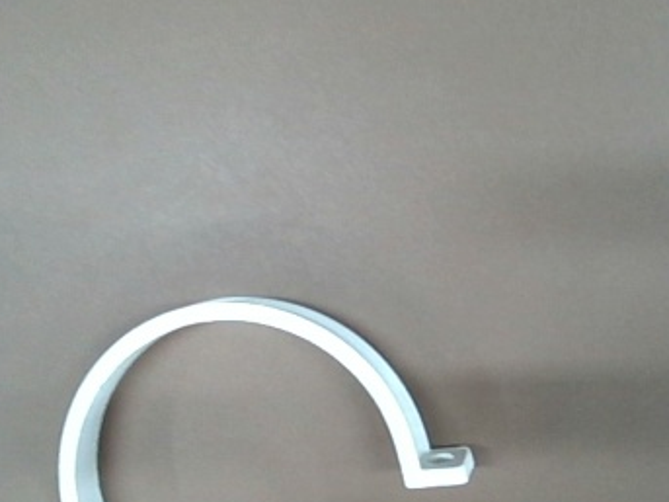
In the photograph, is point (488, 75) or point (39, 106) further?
point (39, 106)

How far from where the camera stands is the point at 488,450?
1.057ft

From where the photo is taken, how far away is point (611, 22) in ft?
0.992

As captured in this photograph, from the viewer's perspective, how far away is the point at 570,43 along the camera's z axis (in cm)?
30.6

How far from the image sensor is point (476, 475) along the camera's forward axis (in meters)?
0.324

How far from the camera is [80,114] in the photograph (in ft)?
1.116

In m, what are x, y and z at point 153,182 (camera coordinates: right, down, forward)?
(-0.079, -0.029, 0.337)

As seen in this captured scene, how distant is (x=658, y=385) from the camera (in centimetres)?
30.9

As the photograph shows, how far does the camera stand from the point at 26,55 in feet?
1.123

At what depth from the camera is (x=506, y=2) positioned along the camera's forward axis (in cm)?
30.8

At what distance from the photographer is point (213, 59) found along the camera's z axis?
12.95 inches

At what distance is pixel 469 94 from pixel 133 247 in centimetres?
15.9

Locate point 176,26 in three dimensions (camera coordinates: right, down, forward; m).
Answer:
(-0.067, -0.094, 0.330)

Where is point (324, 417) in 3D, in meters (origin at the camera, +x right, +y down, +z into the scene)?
(-0.004, 0.074, 0.333)

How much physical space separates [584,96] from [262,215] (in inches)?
5.55

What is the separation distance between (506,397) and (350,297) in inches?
3.13

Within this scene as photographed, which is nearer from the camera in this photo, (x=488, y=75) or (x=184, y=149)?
(x=488, y=75)

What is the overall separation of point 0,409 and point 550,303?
10.22 inches

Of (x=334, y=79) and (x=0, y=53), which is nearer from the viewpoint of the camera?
(x=334, y=79)

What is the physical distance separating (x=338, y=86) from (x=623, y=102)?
11.5 cm

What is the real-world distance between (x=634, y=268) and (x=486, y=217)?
0.064 metres
